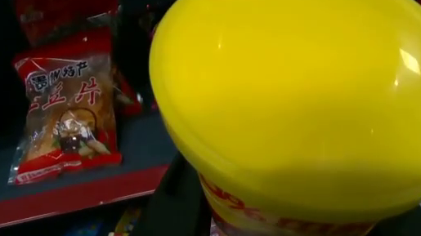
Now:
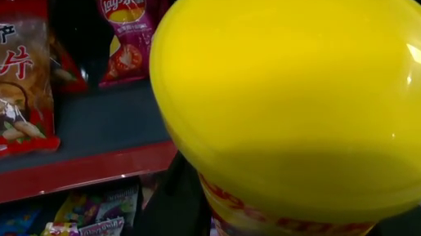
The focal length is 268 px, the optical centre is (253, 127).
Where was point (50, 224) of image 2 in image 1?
[111, 234]
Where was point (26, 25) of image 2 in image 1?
[95, 60]
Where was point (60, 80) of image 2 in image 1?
[119, 103]
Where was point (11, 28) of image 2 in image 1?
[84, 64]
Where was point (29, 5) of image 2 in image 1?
[97, 43]
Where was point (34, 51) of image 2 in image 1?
[101, 81]
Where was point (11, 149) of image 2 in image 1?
[84, 164]
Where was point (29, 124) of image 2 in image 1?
[98, 142]
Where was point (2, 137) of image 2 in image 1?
[78, 154]
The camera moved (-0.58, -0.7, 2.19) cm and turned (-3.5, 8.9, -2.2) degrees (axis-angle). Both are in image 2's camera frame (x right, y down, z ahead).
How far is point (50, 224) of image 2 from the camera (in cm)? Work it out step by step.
Same point in image 1: (111, 234)
Lens distortion: small
With the camera's turn undone = (111, 234) rotated by (3.5, -8.9, 2.2) degrees = (52, 219)
Shift in y = 219 - 224 = -5 px, too small to triangulate
Depth by eye ≈ 70.6 cm
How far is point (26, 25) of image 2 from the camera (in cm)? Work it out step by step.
Same point in image 1: (95, 60)
Lens distortion: small
With the camera's turn undone = (95, 60) rotated by (3.5, -8.9, 2.2) degrees = (32, 26)
Shift in x = 32 - 26 = 6 px, too small to triangulate
Depth by eye ≈ 40.6 cm
